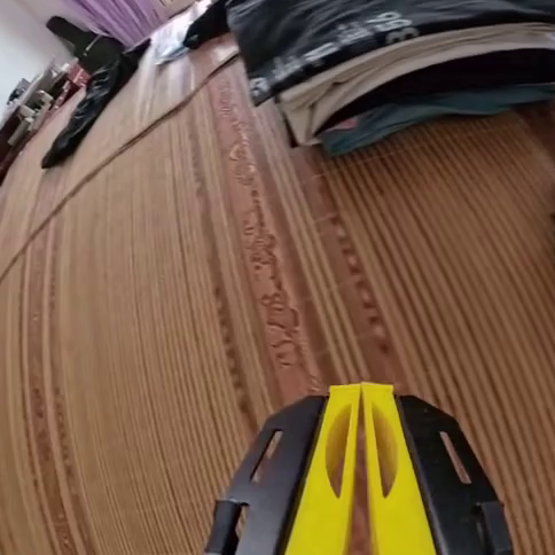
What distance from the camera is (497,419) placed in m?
0.185

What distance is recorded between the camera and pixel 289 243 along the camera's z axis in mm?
334

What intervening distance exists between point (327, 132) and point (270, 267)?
14.7cm

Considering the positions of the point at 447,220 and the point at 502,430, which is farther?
the point at 447,220

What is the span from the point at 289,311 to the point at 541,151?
300 mm

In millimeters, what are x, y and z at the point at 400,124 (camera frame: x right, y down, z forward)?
(113, -162, 306)

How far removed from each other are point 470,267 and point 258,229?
0.220 meters

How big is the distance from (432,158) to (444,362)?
203 millimetres

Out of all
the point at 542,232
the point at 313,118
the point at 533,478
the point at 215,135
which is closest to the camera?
the point at 533,478

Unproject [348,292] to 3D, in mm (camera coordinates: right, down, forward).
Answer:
(61, 12, 283)

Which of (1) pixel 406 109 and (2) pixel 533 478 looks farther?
(1) pixel 406 109

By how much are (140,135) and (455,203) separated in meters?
0.600

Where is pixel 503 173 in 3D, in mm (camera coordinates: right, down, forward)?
(202, -115, 259)

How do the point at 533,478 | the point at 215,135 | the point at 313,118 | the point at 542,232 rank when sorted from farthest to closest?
the point at 215,135
the point at 313,118
the point at 542,232
the point at 533,478

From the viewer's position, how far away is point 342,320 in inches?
10.84

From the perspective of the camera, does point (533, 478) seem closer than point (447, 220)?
Yes

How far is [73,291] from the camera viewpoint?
56.4 centimetres

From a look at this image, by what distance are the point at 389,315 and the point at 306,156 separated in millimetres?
208

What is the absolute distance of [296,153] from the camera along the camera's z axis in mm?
375

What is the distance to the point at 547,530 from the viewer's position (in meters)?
0.125

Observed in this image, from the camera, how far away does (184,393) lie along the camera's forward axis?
0.367 metres

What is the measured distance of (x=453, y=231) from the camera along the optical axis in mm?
259

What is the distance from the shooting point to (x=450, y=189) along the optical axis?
0.276 m
